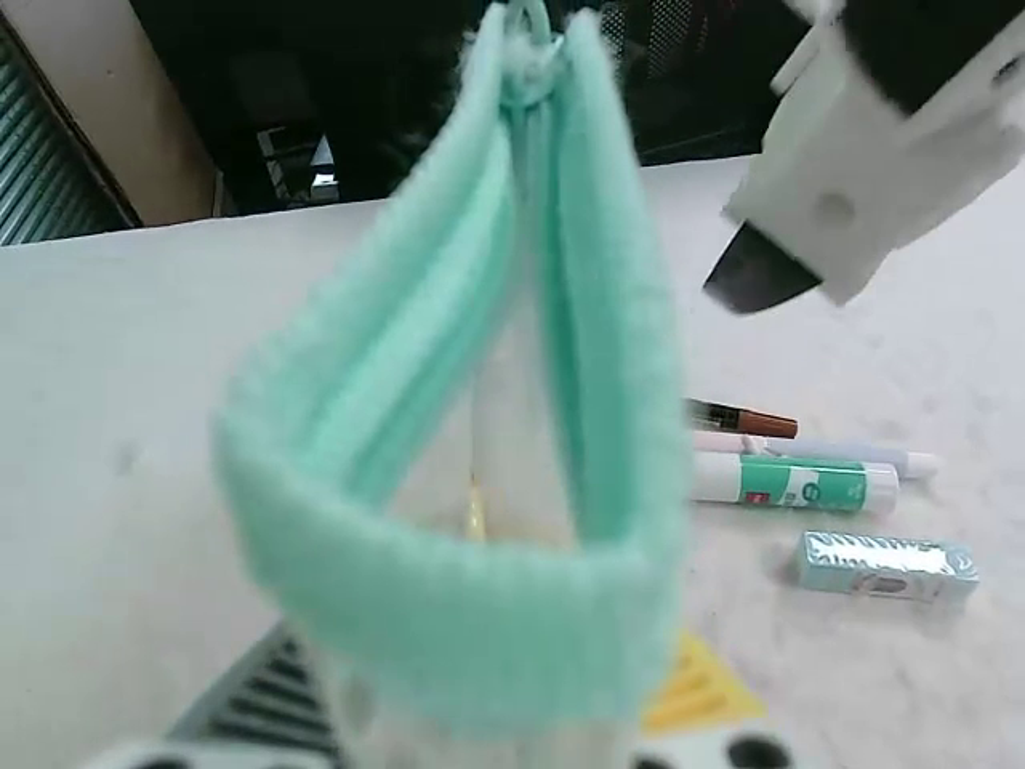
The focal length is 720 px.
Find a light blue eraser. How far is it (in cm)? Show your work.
Pixel: (889, 567)
Endpoints: (882, 596), (889, 537)
Size in pixels = √((889 - 882)² + (596 - 537)²) = 59 px
Actual size ≈ 2.1 cm
Distance = focal length · actual size / size in pixels = 720 · 2.1 / 59 = 25.6 cm
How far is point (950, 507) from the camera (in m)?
0.294
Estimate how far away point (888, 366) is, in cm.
35.4
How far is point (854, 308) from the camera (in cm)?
38.8
